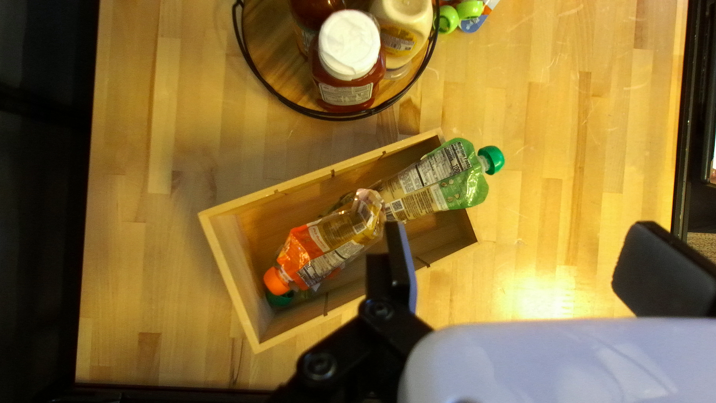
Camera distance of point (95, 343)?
Roughly 48.9 centimeters.
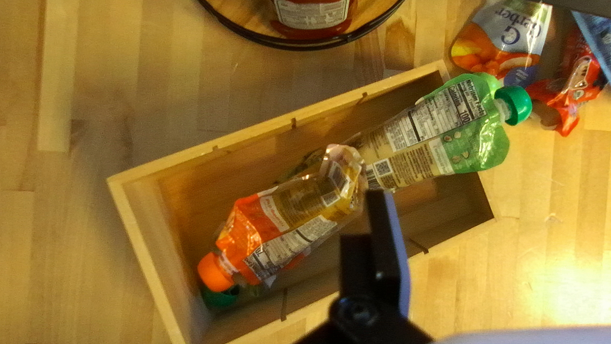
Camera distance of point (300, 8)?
Roughly 37.0 centimeters.
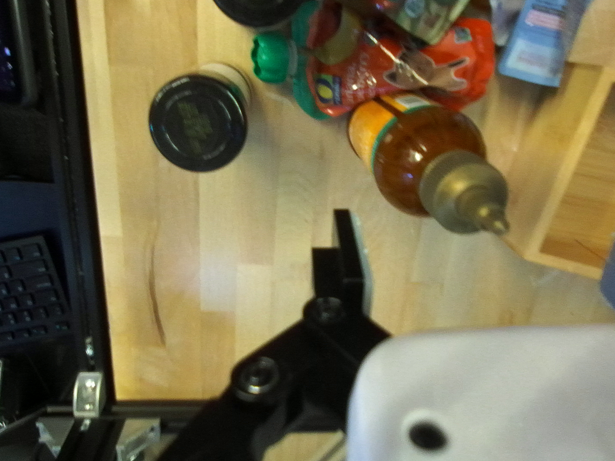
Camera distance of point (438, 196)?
Roughly 19.2 centimeters.
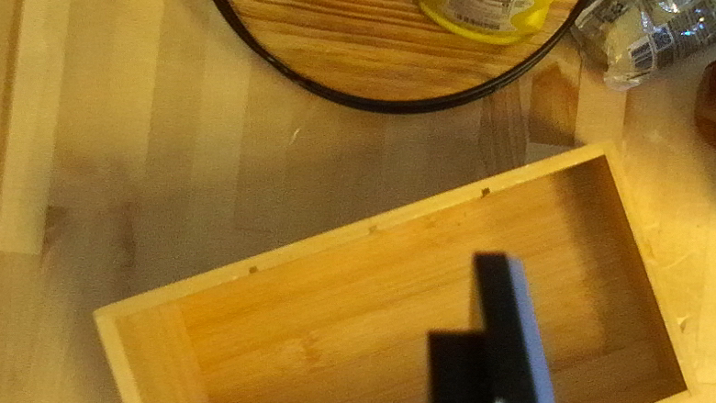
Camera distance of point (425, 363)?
Roughly 56.0 centimeters.
